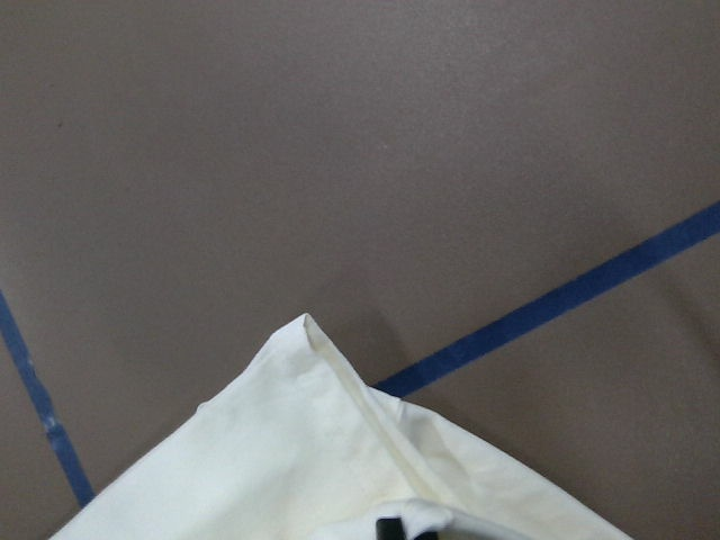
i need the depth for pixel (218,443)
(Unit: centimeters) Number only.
21.6
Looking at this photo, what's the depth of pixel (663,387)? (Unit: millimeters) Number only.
191
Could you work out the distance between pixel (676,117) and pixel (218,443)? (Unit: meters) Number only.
0.221
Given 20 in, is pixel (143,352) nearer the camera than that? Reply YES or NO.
YES
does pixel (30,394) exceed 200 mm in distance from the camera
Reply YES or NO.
YES
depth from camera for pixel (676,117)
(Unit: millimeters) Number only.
196
